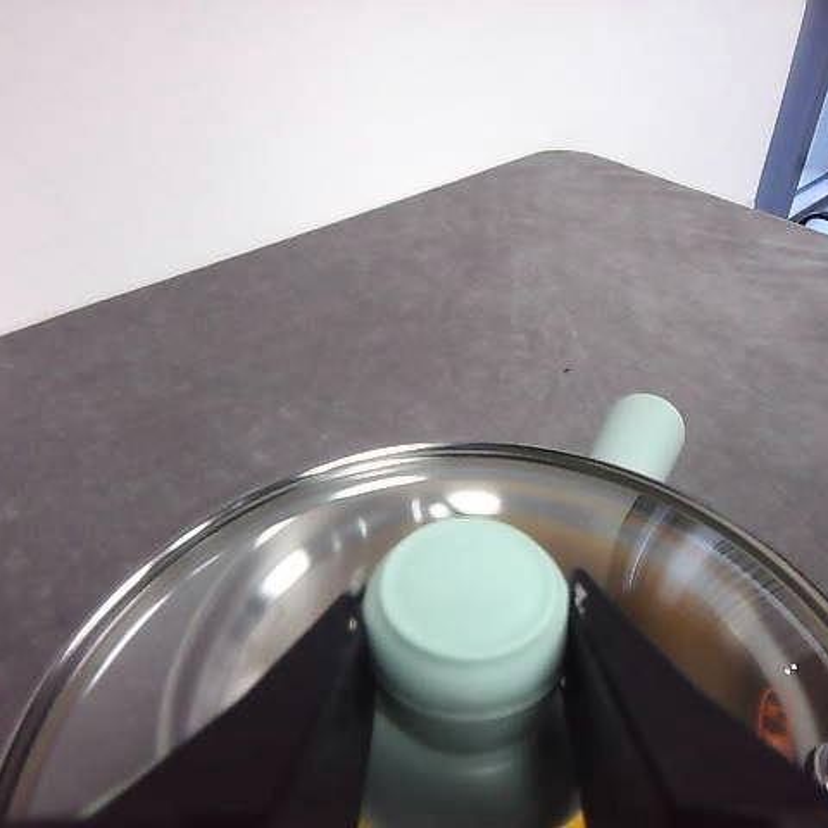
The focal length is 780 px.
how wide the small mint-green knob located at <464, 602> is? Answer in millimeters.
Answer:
27 millimeters wide.
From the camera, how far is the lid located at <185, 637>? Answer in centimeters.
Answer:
I'd estimate 15.7 centimeters.
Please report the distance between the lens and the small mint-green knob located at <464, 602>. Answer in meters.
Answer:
0.107 meters.
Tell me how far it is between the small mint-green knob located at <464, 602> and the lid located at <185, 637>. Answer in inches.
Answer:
About 3.1 inches apart.
